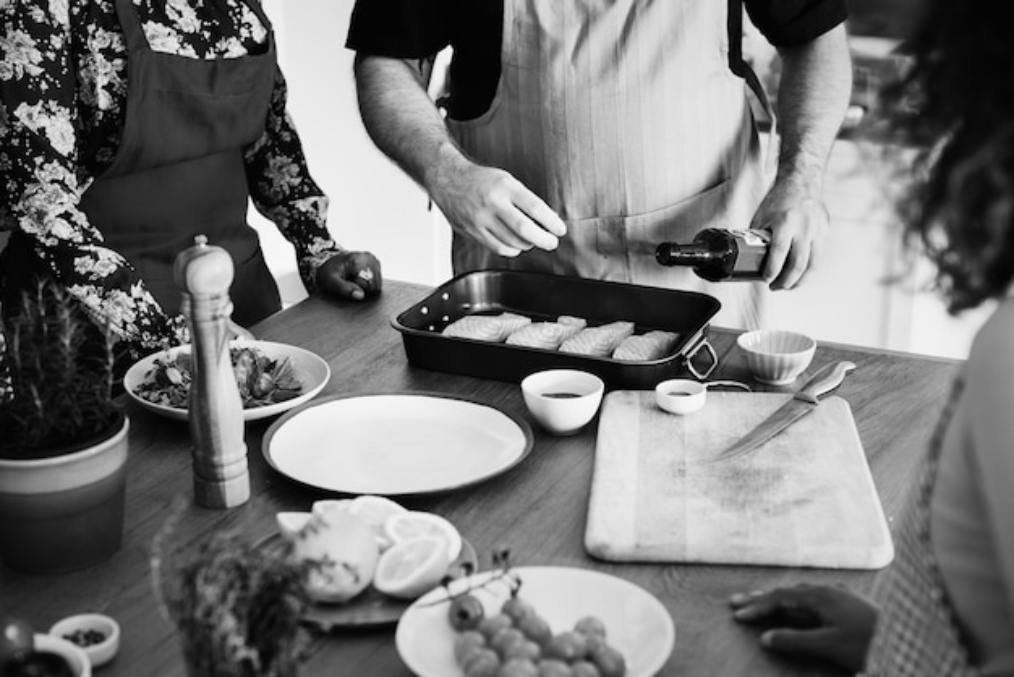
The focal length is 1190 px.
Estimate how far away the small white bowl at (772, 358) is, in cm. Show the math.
Edge pixels: (736, 345), (817, 345)
Physical span ≈ 12.5 cm
Apparent span = 817 - 736 = 81 px
Distance from the camera = focal length × physical span / apparent span = 1190 × 12.5 / 81 = 183.6 cm
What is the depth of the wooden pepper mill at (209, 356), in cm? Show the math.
Edge pixels: (202, 236), (223, 509)
Physical span ≈ 32.8 cm
Apparent span = √((223 - 202)² + (509 - 236)²) = 274 px
Distance from the camera = focal length × physical span / apparent span = 1190 × 32.8 / 274 = 142.5 cm
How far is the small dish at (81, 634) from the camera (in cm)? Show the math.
Edge pixels: (61, 619), (113, 659)
Physical span ≈ 6.6 cm
Apparent span = √((113 - 61)² + (659 - 619)²) = 66 px
Distance from the camera = focal length × physical span / apparent span = 1190 × 6.6 / 66 = 119.0 cm
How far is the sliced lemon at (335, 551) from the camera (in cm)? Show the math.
Edge pixels: (335, 510), (335, 602)
Physical span ≈ 9.5 cm
Apparent span = 602 - 510 = 92 px
Distance from the camera = focal length × physical span / apparent span = 1190 × 9.5 / 92 = 122.9 cm
